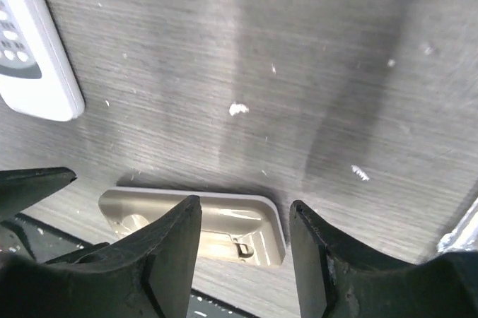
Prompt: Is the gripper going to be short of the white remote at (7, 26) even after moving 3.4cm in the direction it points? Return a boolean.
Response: true

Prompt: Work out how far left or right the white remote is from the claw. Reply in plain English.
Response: In the left-right direction, the white remote is displaced from the claw by 11.5cm to the left.

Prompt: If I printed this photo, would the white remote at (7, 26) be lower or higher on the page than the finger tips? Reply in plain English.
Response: In the photo, the white remote at (7, 26) appears higher than the finger tips.

